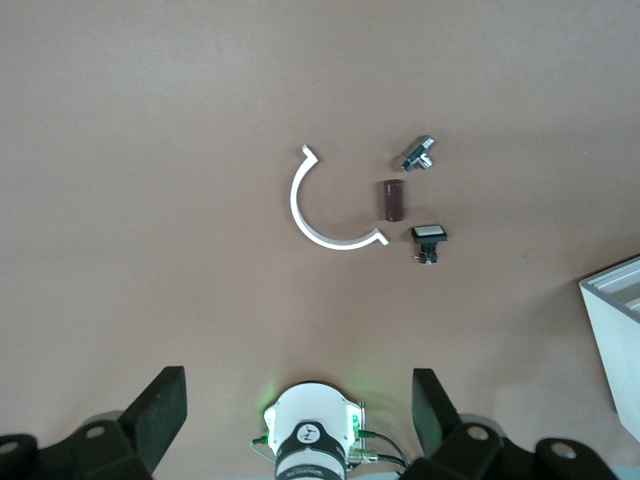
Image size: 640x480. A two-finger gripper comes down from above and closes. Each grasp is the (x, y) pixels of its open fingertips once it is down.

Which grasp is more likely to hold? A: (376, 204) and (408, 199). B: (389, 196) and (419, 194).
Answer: A

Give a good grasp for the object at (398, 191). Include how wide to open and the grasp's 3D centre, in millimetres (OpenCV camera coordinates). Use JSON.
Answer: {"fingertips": [[377, 200], [407, 198]], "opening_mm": 47, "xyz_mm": [109, -70, 609]}

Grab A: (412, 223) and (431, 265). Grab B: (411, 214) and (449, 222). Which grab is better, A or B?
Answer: A

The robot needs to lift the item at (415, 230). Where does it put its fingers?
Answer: [[399, 240], [453, 234]]

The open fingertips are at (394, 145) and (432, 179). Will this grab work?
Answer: Yes

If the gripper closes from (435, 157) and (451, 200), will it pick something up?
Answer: No

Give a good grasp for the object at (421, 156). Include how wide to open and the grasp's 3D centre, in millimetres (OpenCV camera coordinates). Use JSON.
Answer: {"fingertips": [[407, 142], [432, 170]], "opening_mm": 59, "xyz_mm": [147, -132, 587]}

